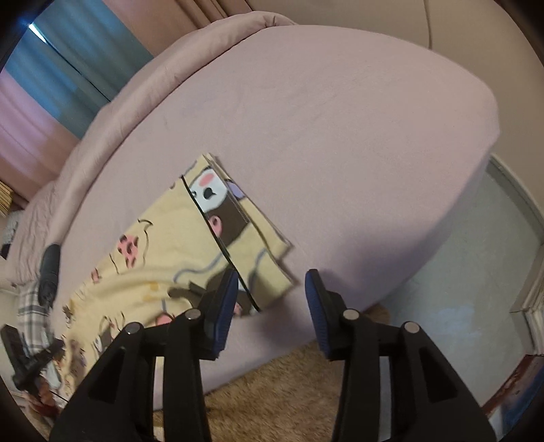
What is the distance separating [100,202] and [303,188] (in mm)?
474

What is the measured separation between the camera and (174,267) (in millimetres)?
163

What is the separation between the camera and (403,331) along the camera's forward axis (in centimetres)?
6.3

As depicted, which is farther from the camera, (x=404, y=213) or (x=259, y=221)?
(x=259, y=221)

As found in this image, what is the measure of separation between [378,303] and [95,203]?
1.967 ft

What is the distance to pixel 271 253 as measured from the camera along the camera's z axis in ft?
0.452

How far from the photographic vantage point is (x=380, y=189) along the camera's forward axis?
12.5cm

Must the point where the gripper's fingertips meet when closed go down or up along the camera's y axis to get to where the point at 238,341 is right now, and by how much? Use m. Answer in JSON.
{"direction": "down", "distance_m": 0.044}

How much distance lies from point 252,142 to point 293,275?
130 millimetres

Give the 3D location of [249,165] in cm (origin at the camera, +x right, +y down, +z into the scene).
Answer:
(-1.9, -5.1, 17.8)

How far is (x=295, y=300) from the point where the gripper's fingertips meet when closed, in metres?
0.019

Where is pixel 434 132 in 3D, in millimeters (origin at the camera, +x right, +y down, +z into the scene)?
(133, -74, 119)

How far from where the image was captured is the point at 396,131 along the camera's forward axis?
0.134 metres

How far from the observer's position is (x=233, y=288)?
4.13 inches

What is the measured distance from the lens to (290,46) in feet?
0.889

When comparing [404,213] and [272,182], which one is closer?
[404,213]

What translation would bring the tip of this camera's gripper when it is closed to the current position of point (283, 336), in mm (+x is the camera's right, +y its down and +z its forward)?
(6, 33, -13)

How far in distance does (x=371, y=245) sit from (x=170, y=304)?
15.8cm

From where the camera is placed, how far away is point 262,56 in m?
0.292

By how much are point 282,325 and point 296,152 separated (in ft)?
0.428

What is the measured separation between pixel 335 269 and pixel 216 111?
0.832 ft

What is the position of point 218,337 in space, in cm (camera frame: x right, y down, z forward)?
(-2.1, 4.5, 7.2)

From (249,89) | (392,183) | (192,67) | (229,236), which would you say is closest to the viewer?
(392,183)

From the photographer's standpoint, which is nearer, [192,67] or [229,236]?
[229,236]

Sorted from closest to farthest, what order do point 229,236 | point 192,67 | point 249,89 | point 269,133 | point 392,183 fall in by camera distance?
1. point 392,183
2. point 229,236
3. point 269,133
4. point 249,89
5. point 192,67

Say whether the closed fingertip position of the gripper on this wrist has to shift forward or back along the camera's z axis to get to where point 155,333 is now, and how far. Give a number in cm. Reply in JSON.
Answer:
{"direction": "back", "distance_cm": 6.0}

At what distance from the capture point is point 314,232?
13.3cm
